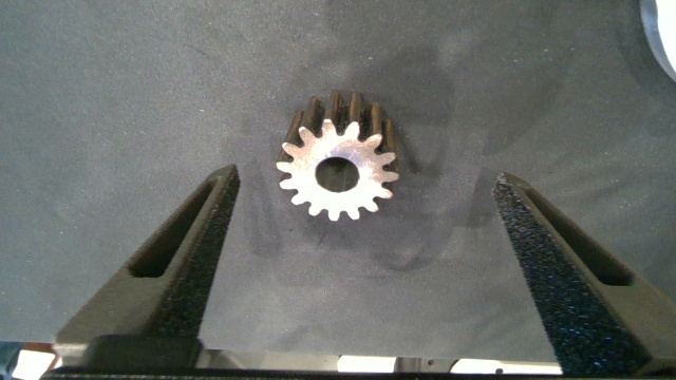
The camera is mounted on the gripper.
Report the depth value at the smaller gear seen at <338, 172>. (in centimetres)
The depth is 12.5 cm.
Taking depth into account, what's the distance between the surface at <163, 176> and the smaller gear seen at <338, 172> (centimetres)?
My estimate is 8.4 cm.
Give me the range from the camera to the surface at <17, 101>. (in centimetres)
About 13.6 cm.
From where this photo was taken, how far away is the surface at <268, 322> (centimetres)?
The depth is 22.1 cm.
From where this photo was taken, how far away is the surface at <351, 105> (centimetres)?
Estimated at 11.8 cm.
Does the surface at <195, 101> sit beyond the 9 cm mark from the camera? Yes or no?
Yes.
